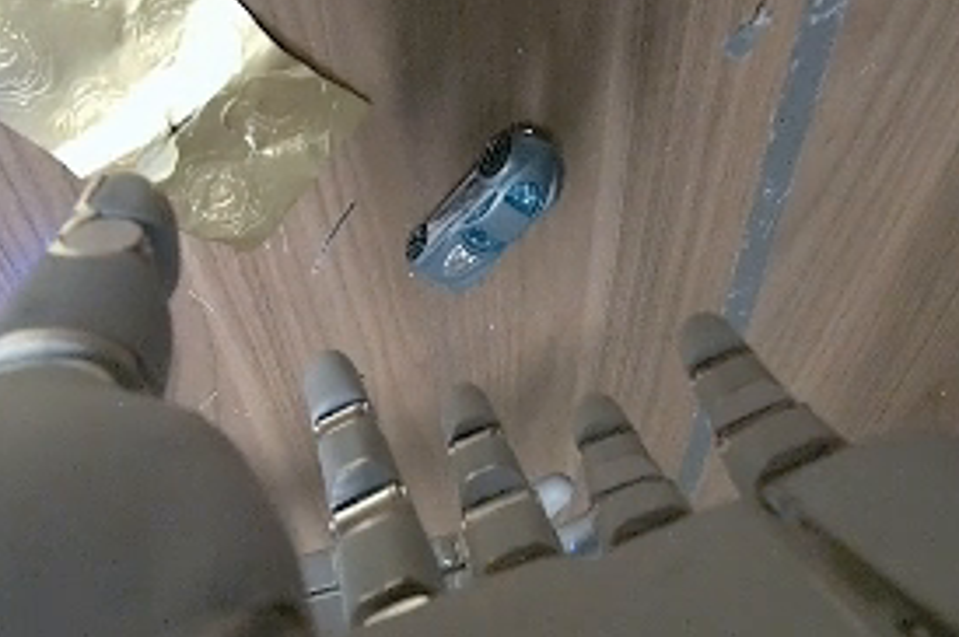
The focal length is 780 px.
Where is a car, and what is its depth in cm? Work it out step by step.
Location: (474, 208)
Edge pixels: (427, 281), (552, 139)
Apparent size = √((552 - 427)² + (281 - 139)²) = 189 px
True size ≈ 7.3 cm
Depth = focal length × true size / apparent size = 780 × 7.3 / 189 = 30.1 cm
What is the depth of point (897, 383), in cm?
51.5
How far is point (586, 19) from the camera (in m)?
0.273
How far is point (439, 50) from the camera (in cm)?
27.0
